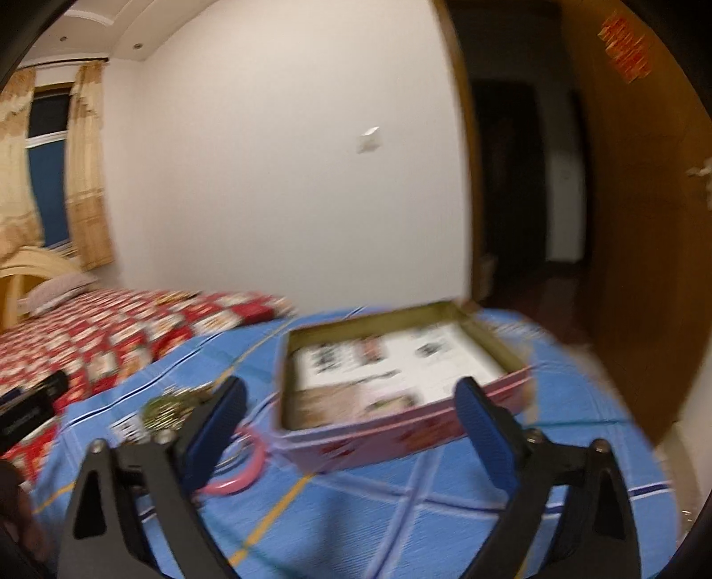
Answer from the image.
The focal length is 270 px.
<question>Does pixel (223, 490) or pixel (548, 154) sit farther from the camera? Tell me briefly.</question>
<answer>Of the pair pixel (223, 490) and pixel (548, 154), the one farther out is pixel (548, 154).</answer>
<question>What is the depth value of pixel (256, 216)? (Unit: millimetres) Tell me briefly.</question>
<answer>Looking through the camera, pixel (256, 216) is about 1453mm away.</answer>
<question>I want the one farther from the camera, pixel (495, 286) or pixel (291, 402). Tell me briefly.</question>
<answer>Of pixel (495, 286) and pixel (291, 402), the one with the larger depth is pixel (495, 286).</answer>
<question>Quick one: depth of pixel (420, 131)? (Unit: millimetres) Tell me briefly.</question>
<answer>The camera is separated from pixel (420, 131) by 1024mm.</answer>
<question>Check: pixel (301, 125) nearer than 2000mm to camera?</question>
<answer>Yes</answer>
